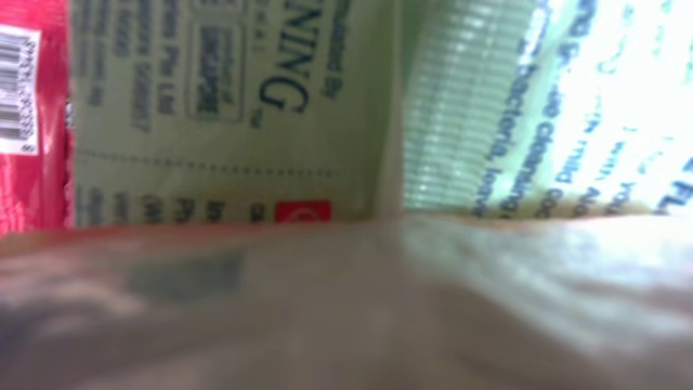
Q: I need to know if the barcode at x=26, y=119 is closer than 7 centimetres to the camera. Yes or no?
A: No
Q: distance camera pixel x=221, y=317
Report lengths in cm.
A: Approximately 8.5 centimetres
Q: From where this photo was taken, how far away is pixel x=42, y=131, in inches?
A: Approximately 3.6 inches
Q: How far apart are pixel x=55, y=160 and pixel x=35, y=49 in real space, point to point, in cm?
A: Approximately 2.9 centimetres
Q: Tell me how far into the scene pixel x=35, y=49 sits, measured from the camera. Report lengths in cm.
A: Approximately 9.0 centimetres
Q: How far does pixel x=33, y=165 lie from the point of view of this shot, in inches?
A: Approximately 3.7 inches
